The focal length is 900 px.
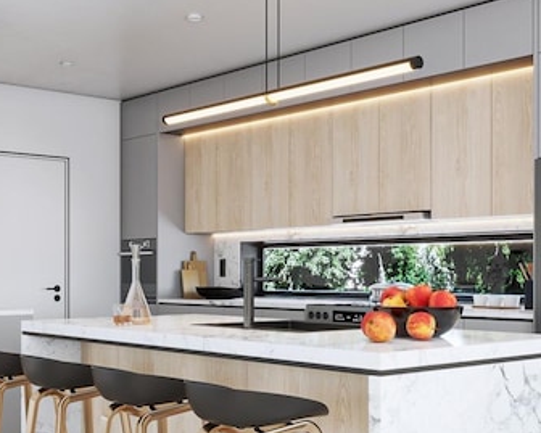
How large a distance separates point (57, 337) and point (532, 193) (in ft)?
9.15

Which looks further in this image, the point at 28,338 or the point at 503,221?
the point at 503,221

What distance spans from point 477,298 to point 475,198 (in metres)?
0.78

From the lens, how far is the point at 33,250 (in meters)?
8.06

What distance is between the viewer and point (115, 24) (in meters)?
6.12

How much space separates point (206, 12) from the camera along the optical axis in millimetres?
5799

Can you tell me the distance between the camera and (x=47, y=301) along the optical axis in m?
8.10

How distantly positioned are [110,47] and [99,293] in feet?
8.69

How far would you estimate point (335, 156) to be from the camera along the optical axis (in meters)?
6.61

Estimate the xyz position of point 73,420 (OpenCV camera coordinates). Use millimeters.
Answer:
(-990, 1029, 4506)

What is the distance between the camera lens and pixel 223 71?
743 centimetres

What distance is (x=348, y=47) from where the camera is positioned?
20.9ft

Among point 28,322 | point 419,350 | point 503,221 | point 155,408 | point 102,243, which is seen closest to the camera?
point 419,350

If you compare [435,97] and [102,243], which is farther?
[102,243]

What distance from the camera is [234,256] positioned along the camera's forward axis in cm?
814

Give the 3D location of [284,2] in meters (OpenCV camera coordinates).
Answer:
(0.09, -1.30, 5.56)

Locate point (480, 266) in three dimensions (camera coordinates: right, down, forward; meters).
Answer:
(1.45, 0.34, 6.12)

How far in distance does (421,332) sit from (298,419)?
0.55 metres

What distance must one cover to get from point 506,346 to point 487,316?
7.80ft

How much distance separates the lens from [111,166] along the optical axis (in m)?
8.54

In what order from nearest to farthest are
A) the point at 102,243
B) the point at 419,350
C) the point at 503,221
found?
the point at 419,350
the point at 503,221
the point at 102,243

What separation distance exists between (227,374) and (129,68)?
13.9ft

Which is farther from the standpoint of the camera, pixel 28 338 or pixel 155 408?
pixel 28 338
